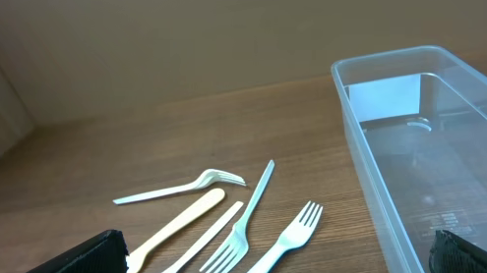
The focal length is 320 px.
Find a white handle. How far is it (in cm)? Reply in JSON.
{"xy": [211, 199], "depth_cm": 36.4}
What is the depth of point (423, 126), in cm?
41.1
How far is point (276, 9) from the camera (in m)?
0.542
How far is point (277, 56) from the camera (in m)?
0.588
